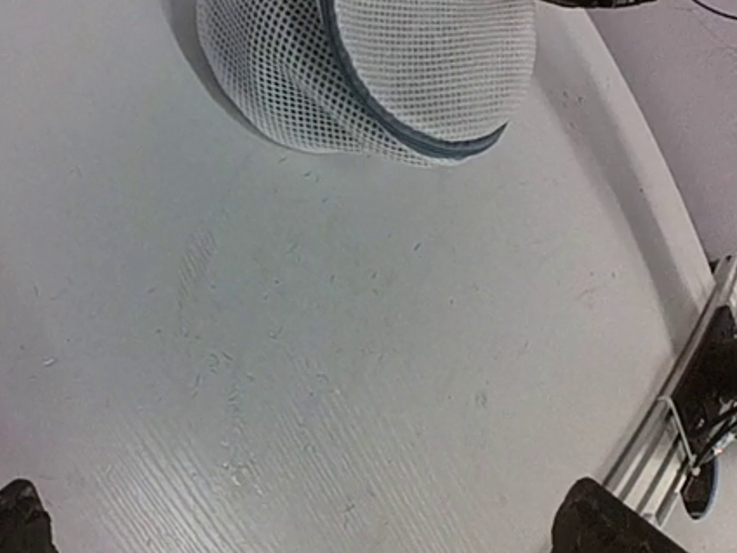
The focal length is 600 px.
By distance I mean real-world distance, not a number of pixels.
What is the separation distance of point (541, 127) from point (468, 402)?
26.1cm

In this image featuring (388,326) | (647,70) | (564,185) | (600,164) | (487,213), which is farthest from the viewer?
(647,70)

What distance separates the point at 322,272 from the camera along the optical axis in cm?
34.2

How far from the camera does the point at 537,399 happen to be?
1.399 feet

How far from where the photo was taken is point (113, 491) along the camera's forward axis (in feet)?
0.820

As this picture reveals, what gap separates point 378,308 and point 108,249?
0.162 meters

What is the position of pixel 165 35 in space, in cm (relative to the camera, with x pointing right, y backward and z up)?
(-11.8, -31.4, 14.1)

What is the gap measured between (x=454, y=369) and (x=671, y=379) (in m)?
0.300

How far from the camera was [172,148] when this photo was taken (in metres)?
0.303

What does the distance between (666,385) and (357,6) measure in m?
0.472

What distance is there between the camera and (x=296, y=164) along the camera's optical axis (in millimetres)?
347

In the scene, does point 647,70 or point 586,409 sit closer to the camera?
point 586,409

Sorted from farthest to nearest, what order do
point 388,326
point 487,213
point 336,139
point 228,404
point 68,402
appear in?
point 487,213 > point 388,326 > point 336,139 > point 228,404 > point 68,402

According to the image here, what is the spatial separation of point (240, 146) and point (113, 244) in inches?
3.76

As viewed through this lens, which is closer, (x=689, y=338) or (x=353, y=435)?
(x=353, y=435)

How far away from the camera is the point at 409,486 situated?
345 millimetres

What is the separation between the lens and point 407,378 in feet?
1.187

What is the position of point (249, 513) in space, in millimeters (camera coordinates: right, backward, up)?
(-59, -286, -123)

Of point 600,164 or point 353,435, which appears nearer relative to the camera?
point 353,435

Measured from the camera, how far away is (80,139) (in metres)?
0.274

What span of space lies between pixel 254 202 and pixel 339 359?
10.1 cm

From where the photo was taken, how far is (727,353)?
1.808 feet

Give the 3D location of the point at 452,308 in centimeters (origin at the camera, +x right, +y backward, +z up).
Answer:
(5.6, -39.5, -2.2)
